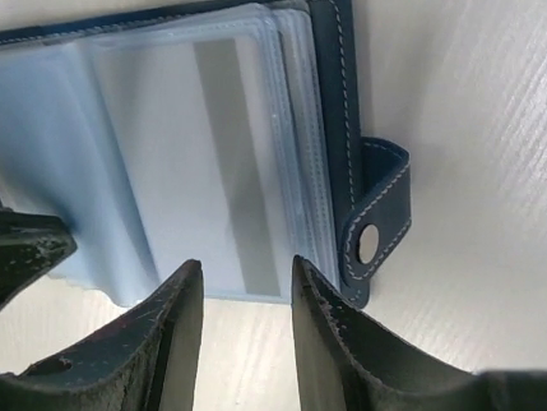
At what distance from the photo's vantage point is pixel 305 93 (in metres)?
0.142

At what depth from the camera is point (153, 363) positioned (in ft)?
0.256

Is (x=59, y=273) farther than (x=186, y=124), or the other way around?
(x=59, y=273)

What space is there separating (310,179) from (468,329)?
74mm

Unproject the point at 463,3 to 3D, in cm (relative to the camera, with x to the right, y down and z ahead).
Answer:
(4.7, -5.0, 12.4)

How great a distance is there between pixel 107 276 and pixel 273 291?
7.0 centimetres

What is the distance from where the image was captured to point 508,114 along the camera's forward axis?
0.436ft

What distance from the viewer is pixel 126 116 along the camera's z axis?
162mm

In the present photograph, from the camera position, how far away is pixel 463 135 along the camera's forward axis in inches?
5.48

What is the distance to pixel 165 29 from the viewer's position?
0.143 m

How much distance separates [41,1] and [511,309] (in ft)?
0.598

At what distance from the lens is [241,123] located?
0.493 ft

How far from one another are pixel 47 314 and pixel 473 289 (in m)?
0.194

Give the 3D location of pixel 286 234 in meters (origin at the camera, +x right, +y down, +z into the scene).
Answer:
(0.004, 0.009, 0.163)

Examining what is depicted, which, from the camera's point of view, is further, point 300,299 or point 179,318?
point 300,299

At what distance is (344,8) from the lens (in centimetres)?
13.2

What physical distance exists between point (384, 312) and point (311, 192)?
53mm

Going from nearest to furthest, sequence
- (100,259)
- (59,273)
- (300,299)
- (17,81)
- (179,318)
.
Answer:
(179,318) < (300,299) < (17,81) < (100,259) < (59,273)

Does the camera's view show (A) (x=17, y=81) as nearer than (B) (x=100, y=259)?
Yes

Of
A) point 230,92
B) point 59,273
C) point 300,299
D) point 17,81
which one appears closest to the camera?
point 300,299

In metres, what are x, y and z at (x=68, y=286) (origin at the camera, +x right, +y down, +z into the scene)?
(-0.094, 0.037, 0.226)

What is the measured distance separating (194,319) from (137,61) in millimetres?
81

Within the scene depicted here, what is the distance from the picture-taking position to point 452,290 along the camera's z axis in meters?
0.163
